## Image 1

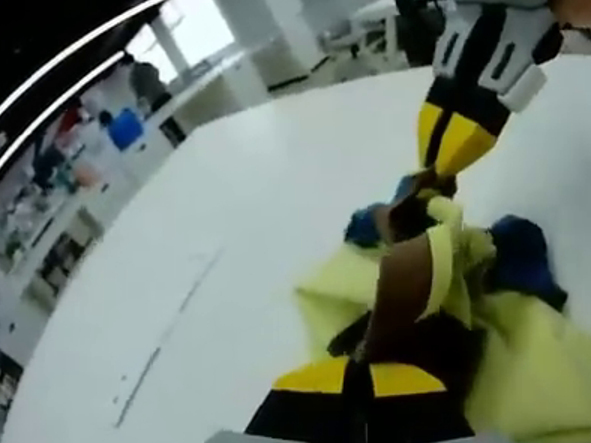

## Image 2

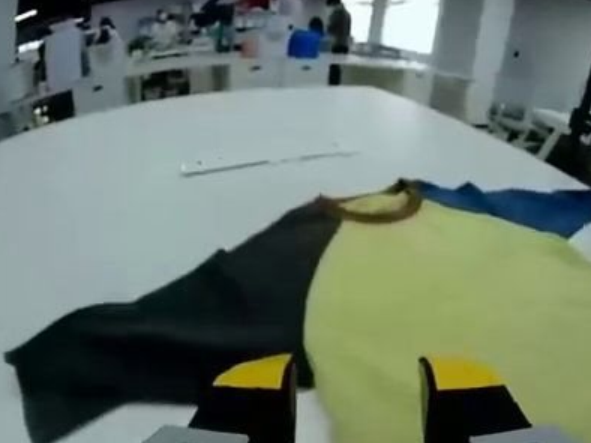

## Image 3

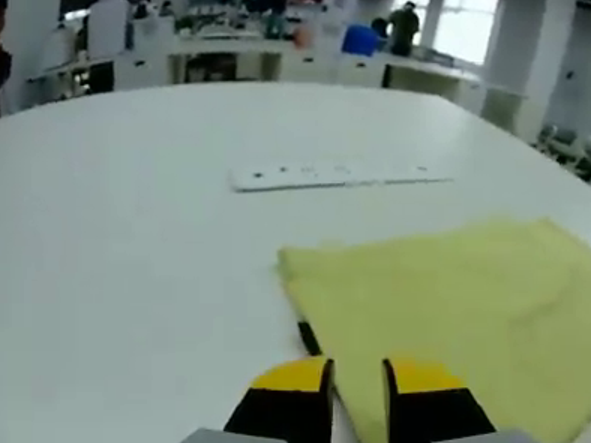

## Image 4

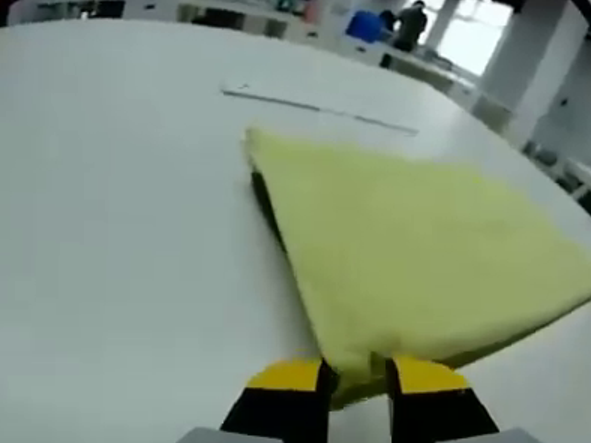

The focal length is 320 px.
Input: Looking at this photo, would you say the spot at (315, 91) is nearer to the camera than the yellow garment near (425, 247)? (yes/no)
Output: no
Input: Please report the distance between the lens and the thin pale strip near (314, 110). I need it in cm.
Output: 39.2 centimeters
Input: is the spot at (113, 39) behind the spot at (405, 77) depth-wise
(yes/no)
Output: no
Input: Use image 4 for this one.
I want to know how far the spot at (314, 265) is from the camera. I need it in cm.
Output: 16.7 centimeters
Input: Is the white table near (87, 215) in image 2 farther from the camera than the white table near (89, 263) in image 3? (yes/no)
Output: yes
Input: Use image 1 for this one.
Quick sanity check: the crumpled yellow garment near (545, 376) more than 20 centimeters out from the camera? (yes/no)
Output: no
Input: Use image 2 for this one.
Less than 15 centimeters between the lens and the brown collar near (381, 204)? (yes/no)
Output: no
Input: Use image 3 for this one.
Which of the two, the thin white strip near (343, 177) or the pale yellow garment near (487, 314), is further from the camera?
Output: the thin white strip
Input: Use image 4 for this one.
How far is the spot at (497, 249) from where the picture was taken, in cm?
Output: 22.7 centimeters
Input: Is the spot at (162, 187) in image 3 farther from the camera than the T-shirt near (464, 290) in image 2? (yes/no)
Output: yes
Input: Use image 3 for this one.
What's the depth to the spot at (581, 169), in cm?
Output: 168.1 centimeters
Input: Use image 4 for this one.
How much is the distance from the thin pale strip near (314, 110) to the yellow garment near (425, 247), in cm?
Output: 25.6 centimeters
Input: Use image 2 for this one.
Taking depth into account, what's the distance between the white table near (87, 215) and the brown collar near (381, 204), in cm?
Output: 36.2 centimeters
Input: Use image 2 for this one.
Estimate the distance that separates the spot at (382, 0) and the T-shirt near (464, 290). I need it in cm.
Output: 622.3 centimeters
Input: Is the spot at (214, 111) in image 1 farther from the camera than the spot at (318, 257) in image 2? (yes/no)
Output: yes
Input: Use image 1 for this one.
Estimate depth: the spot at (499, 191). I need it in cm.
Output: 24.9 centimeters
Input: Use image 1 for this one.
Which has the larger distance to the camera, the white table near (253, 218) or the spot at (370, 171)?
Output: the white table near (253, 218)
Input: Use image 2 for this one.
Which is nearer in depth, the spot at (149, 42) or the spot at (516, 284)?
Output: the spot at (516, 284)
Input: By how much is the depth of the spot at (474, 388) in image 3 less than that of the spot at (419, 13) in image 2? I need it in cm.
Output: 397.1 centimeters
